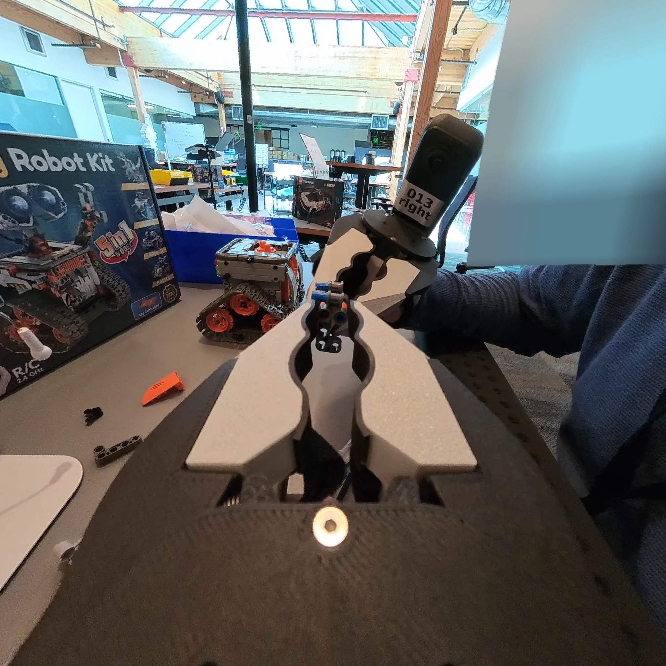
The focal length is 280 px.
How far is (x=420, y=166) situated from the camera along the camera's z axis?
22.1 centimetres

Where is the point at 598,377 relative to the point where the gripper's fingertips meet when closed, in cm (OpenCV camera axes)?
(23.8, 5.5, 9.9)

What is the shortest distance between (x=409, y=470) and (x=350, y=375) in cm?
28.8

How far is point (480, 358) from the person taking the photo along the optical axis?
1.191 ft

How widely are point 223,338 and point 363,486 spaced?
0.888 ft

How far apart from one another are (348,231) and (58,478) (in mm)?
294

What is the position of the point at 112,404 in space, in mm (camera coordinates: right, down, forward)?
(-222, 72, 281)

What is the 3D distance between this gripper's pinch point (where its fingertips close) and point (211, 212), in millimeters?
450

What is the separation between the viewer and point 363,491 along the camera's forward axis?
222mm

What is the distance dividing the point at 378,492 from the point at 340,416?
0.085m

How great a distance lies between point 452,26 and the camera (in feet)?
14.033

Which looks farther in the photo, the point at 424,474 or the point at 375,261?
the point at 375,261

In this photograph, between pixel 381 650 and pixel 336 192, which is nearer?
pixel 381 650

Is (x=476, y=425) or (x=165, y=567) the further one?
(x=476, y=425)

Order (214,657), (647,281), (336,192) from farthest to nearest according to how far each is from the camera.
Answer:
(336,192) > (647,281) > (214,657)

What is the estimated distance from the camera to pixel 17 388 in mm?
287

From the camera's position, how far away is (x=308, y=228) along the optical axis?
1.710m

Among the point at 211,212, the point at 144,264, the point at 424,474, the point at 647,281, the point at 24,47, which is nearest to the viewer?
the point at 424,474

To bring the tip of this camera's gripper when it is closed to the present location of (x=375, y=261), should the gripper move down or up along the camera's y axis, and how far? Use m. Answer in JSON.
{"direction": "up", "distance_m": 0.047}

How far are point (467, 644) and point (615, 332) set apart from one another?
0.325 meters

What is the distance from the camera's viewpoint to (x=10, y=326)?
0.273 m

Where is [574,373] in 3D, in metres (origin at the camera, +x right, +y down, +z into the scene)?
(1.522, 0.252, 1.758)

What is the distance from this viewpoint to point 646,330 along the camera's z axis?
0.716 ft

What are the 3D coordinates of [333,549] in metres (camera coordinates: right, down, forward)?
(0.000, 0.036, 0.047)

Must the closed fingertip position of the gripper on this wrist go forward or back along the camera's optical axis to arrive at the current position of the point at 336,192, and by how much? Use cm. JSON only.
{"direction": "forward", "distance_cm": 150.7}

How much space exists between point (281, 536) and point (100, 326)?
0.427m

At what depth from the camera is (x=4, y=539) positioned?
0.177 metres
